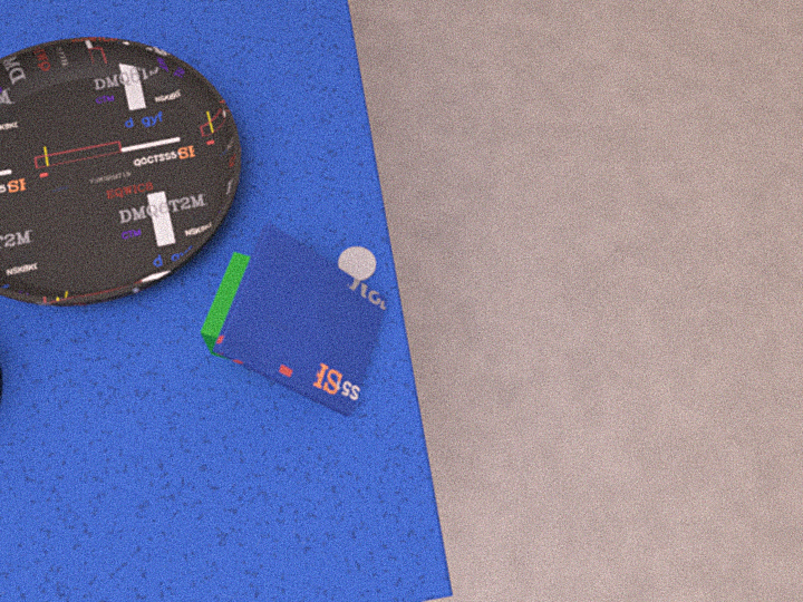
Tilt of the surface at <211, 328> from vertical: 89°
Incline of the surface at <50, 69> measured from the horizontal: 48°
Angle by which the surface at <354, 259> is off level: 0°
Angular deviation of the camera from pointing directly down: 23°
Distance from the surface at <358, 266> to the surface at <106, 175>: 177 mm
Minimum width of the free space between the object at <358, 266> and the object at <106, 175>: 76 mm
